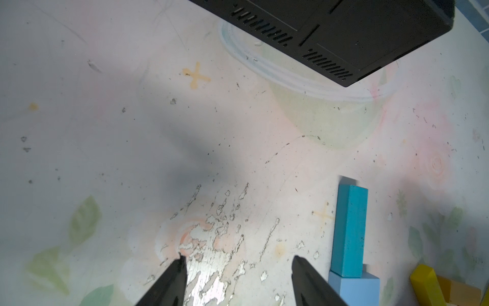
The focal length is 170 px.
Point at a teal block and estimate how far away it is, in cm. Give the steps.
Location: (349, 238)
Edges: (334, 230), (365, 232)
Apparent span = √((365 - 334)² + (232 - 230)²) = 31 px
True span ≈ 3.2 cm
Depth = focal length × true span / apparent span = 170 × 3.2 / 31 = 17.5 cm
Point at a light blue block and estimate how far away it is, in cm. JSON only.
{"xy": [359, 291], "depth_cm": 17.6}
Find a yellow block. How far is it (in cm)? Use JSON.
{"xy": [425, 284], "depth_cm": 22.0}
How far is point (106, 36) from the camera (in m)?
0.131
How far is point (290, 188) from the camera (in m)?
0.175
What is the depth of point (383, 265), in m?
0.212
